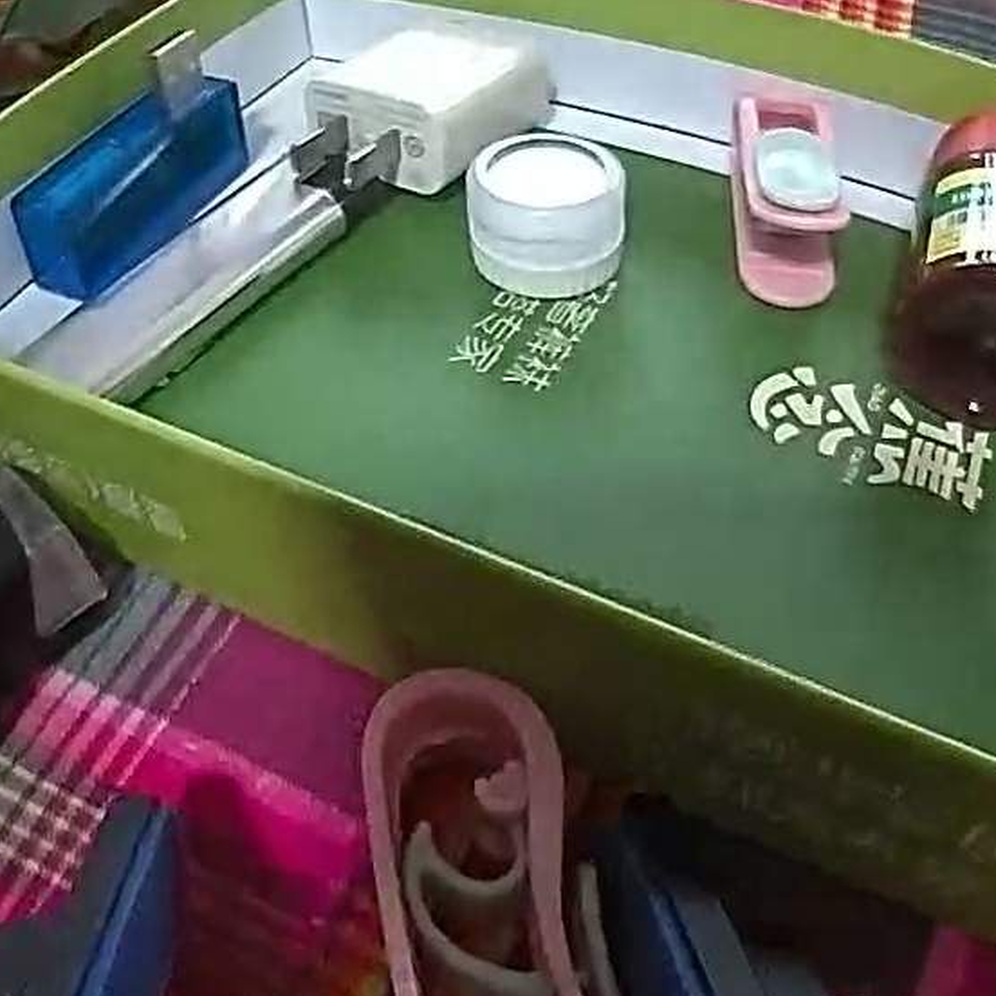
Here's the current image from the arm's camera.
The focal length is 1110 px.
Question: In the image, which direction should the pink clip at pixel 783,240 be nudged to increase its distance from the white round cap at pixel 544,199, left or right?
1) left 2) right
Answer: 2

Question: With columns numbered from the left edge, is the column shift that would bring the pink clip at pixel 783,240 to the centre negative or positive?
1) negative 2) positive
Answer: 1

